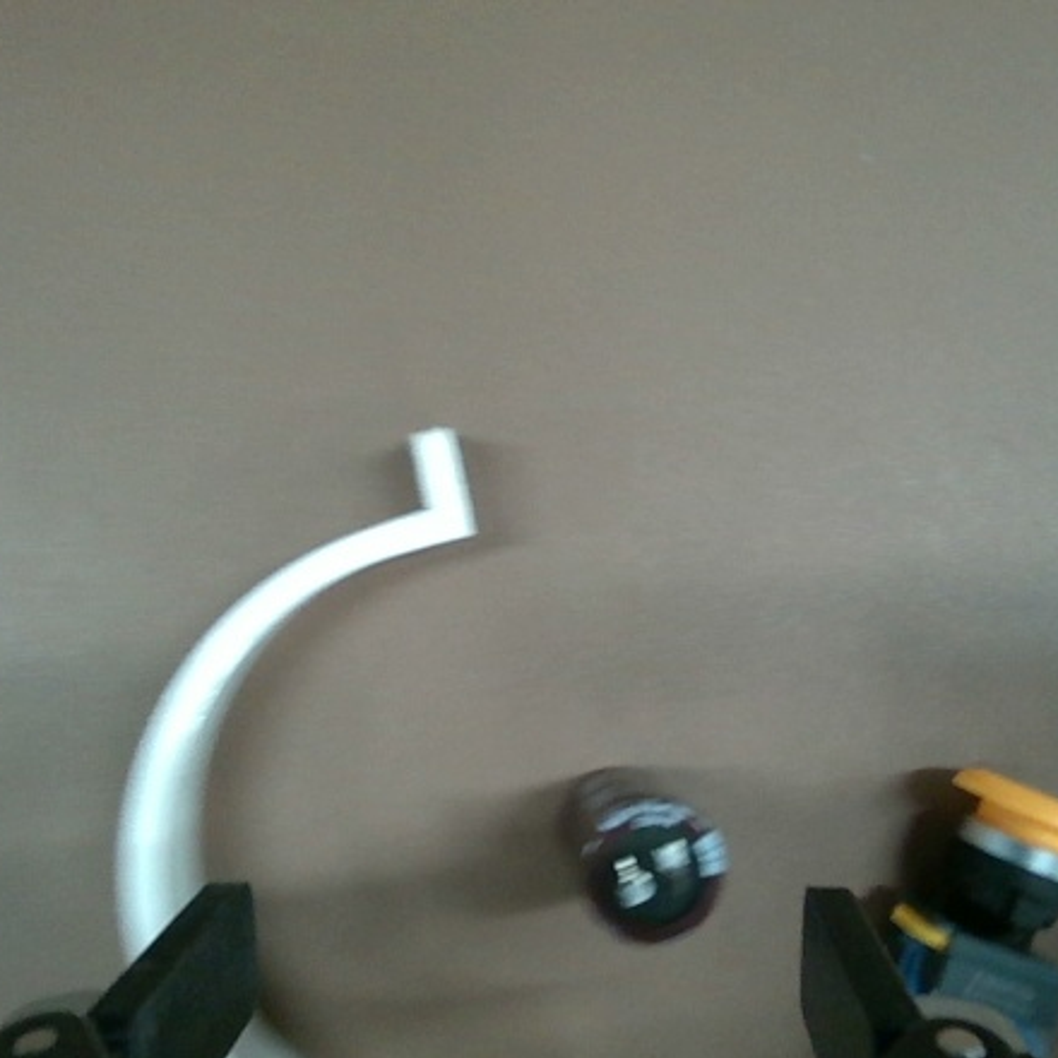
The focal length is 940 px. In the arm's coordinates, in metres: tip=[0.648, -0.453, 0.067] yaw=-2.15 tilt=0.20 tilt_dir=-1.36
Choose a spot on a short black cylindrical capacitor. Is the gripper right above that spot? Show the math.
Short black cylindrical capacitor: at (652, 854)
Spot straight below the gripper: (508, 855)
Error right in the picture: about 0.026 m
Error up in the picture: about 0.009 m
Picture right, in the arm's axes = (cos(yaw), sin(yaw)) = (cos(-2.15), sin(-2.15)) = (-0.547, -0.837)
Picture up, in the arm's axes = (-sin(yaw), cos(yaw)) = (0.837, -0.547)
Move = error right * picture right + error up * picture up = 0.026 * (-0.547, -0.837) + 0.009 * (0.837, -0.547) = (-0.007, -0.027) m
Goal = tip + move = (0.648, -0.453) + (-0.007, -0.027) = (0.641, -0.480) m
Length of the move = sqrt((-0.007)^2 + (-0.027)^2) = 0.028 m
Lined up (within 0.02 m)? 0.028 >= 0.02, so no
